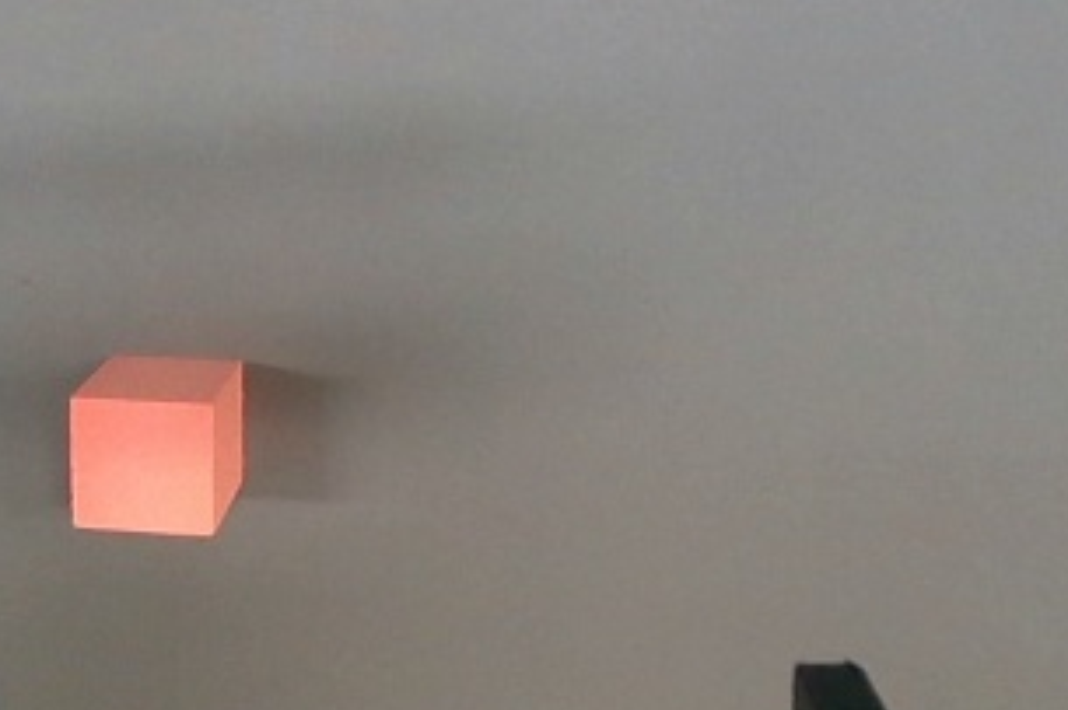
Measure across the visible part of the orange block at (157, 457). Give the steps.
Actual size ≈ 7.8 cm
Edges: (157, 358), (157, 533)
Apparent size = 533 - 358 = 175 px
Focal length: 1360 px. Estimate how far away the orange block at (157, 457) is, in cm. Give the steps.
Depth = focal length × actual size / apparent size = 1360 × 7.8 / 175 = 60.6 cm
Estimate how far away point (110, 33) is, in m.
0.599
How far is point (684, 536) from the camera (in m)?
0.638
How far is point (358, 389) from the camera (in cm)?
62.9
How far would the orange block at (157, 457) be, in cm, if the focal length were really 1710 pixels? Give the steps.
Depth = focal length × actual size / apparent size = 1710 × 7.8 / 175 = 76.2 cm
